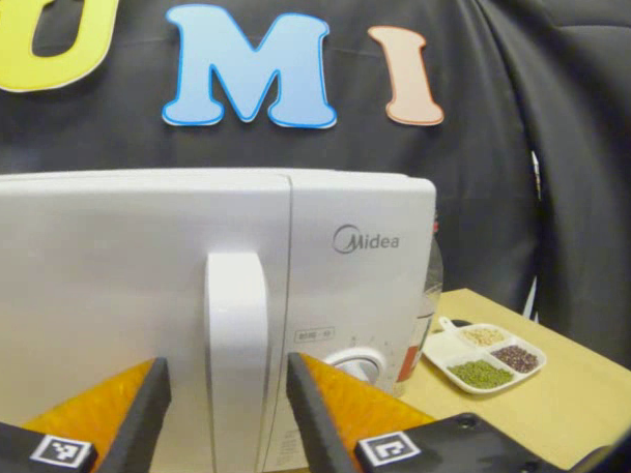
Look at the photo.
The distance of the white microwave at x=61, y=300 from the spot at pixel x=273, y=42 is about 69.3 centimeters.
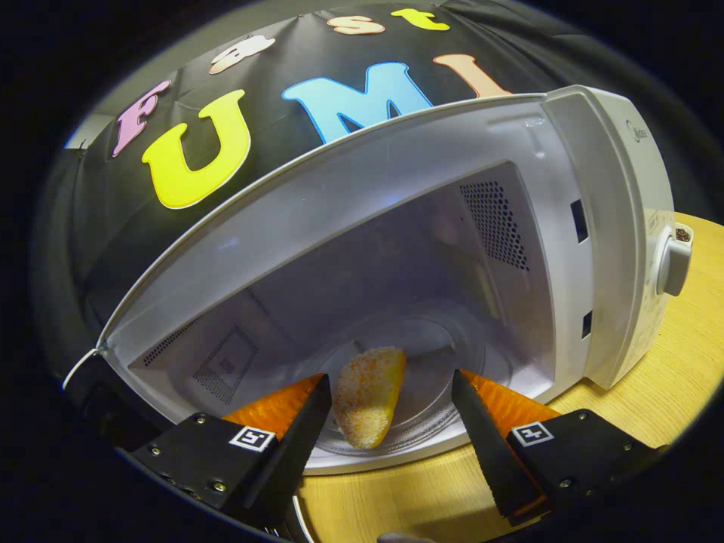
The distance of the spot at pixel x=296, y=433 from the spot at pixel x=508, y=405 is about 9.7 centimeters.
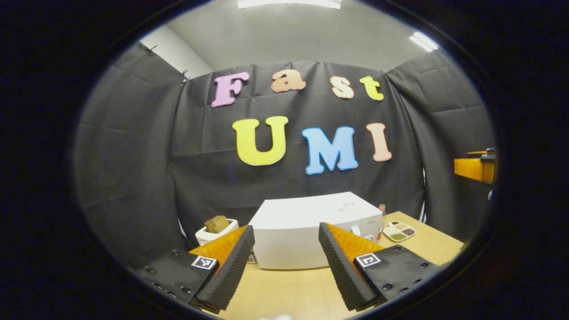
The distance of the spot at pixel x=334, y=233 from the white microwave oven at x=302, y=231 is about 29.6 centimeters.
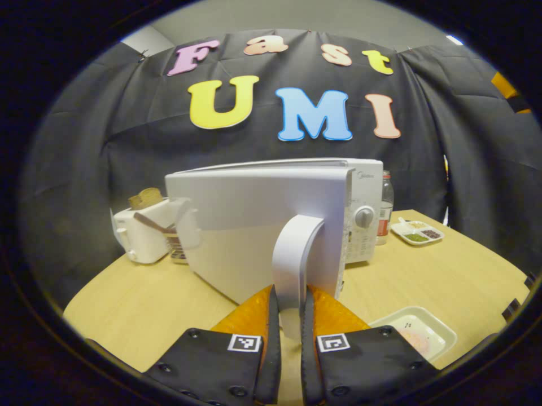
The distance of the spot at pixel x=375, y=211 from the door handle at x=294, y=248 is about 30.1 centimeters.
